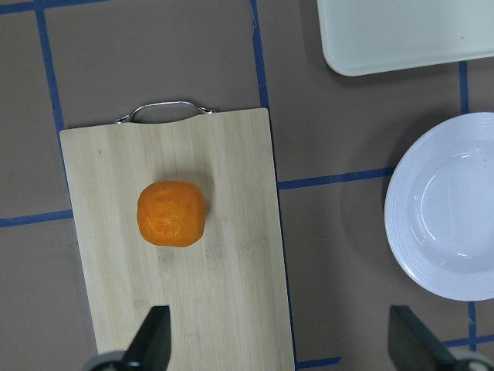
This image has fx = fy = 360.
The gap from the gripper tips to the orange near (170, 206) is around 22.2 cm.
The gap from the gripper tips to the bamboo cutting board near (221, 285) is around 29.2 cm.
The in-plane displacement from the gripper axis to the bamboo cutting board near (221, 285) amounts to 4.8 cm left and 9.5 cm down.
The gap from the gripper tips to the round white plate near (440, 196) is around 36.2 cm.
